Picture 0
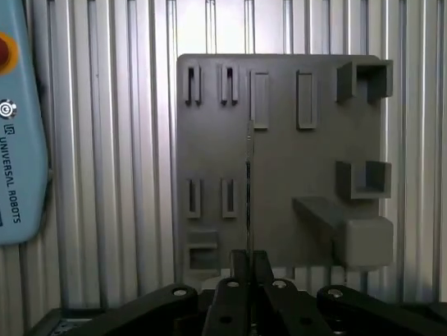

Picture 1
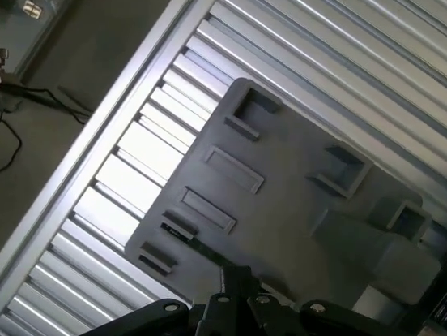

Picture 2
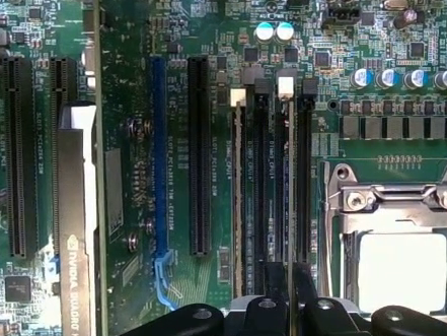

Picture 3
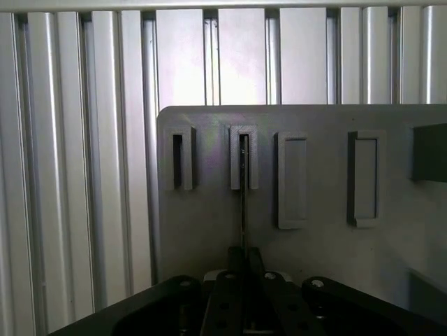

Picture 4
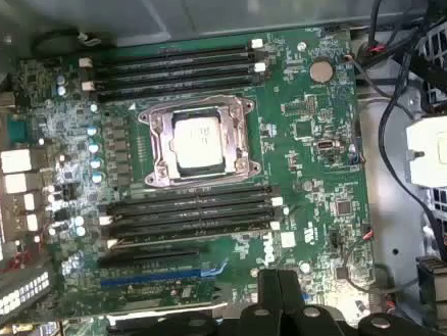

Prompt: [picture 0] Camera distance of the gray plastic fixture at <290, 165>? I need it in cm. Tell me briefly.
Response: Somewhere near 32.7cm.

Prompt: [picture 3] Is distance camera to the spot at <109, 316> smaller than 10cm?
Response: Yes

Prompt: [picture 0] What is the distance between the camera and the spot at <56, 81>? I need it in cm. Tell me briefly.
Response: About 32.4cm from the camera.

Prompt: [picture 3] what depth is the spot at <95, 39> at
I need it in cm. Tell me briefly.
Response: Its depth is about 17.4cm.

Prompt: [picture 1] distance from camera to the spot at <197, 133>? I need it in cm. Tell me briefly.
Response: Around 31.6cm.

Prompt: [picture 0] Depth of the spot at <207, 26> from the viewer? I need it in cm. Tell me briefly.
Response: Looks like 32.6cm.

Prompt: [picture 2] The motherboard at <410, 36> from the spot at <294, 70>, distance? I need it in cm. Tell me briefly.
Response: 5.9cm

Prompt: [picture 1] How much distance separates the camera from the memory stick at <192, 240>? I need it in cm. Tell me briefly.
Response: Around 30.2cm.

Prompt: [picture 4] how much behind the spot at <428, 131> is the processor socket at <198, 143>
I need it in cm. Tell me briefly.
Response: About 8.2cm.

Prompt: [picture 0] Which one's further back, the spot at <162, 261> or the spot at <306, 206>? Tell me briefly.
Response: That would be the spot at <162, 261>.

